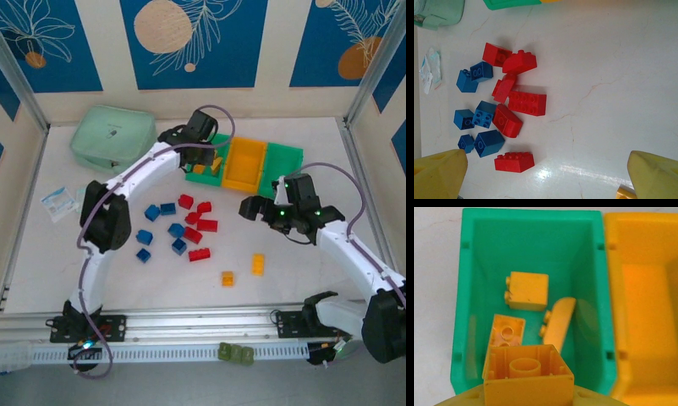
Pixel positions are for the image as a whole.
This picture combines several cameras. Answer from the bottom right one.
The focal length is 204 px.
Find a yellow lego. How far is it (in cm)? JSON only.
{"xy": [528, 394], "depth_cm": 6.8}
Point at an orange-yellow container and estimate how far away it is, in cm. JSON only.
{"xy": [650, 300], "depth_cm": 24.0}
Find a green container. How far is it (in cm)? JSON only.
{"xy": [464, 305], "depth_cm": 15.4}
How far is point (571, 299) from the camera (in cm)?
20.3
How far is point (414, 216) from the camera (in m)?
0.25
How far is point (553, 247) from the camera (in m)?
0.21
